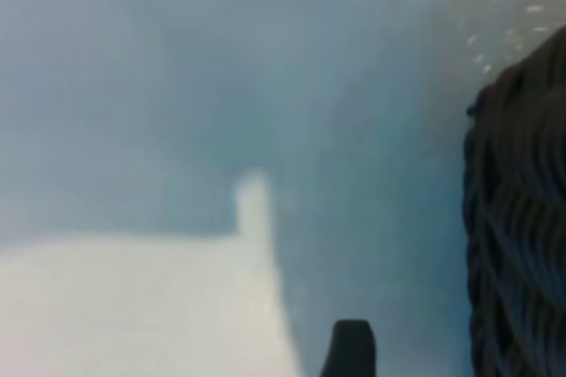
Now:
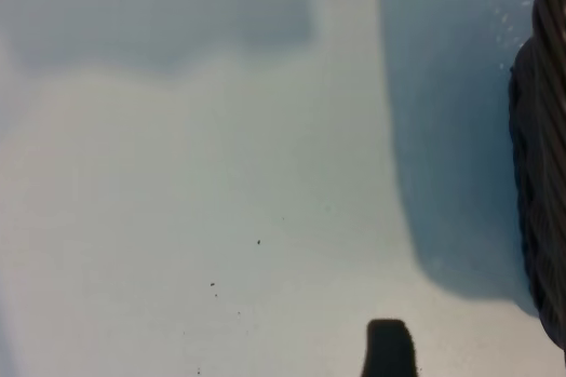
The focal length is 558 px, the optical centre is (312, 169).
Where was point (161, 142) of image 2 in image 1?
out of view
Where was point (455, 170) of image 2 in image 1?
[425, 238]
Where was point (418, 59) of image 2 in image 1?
[383, 50]
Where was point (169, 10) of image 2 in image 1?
out of view
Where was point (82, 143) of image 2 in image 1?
out of view
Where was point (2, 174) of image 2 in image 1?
out of view
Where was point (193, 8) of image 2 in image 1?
out of view
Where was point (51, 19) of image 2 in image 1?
out of view
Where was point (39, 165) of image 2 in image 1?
out of view
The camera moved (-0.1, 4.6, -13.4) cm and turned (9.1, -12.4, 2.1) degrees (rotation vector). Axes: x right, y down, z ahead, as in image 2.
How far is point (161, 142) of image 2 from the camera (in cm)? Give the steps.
In image 1: out of view, so can't triangulate
Depth: about 27.1 cm
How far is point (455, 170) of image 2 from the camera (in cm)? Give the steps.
In image 1: (425, 238)
Lens distortion: small
Corrected for the turn = (425, 238) rotated by (-9.1, 12.4, -2.1) degrees = (570, 333)
Shift in y = 333 - 170 = 163 px
Pixels from centre = 333 - 169 = 164 px
Depth = (focal length * move down - pixels from centre * move ahead) / shift = (558 * 4.6 - 164 * (-13.4)) / 163 = (2566.8 - (-2197.6)) / 163 = 4764.4 / 163 = 29.2 cm
